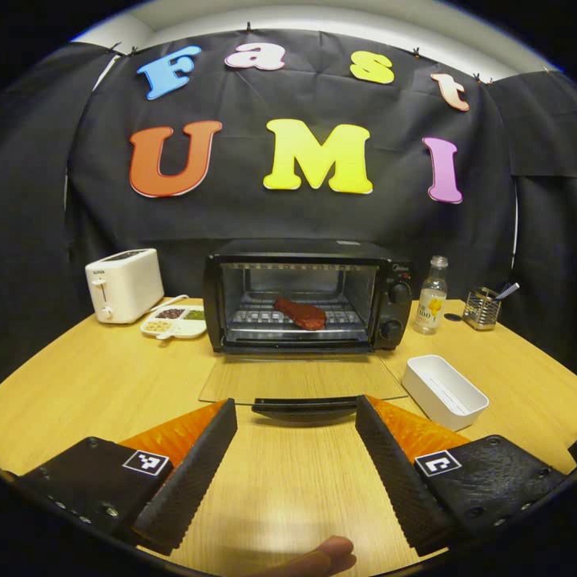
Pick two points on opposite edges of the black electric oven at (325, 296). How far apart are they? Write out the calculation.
Physical span ≈ 32.8 cm
Endpoints: (203, 296), (412, 296)
Span in pixels = 412 - 203 = 209 px
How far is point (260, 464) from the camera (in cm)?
21.3
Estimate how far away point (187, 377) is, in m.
0.354
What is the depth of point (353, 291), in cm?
52.4
